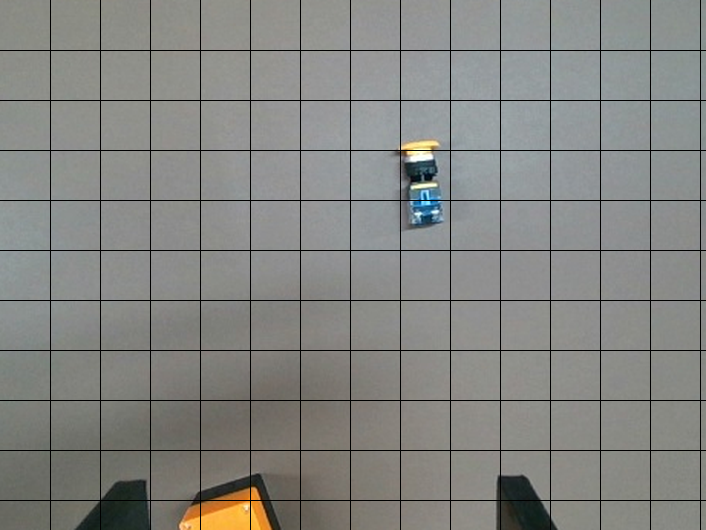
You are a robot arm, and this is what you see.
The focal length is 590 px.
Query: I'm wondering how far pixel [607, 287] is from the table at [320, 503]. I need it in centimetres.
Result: 36.4
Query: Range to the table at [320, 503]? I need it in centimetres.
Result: 60.8
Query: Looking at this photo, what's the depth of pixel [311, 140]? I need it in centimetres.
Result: 57.4
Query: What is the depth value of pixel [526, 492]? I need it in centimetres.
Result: 13.7
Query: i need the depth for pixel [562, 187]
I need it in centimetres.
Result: 57.6
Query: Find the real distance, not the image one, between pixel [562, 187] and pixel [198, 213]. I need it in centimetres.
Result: 35.7
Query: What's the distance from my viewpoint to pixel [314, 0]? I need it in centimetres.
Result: 56.2
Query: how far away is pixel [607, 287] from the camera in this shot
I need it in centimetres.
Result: 58.4
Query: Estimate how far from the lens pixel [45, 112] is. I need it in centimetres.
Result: 57.5
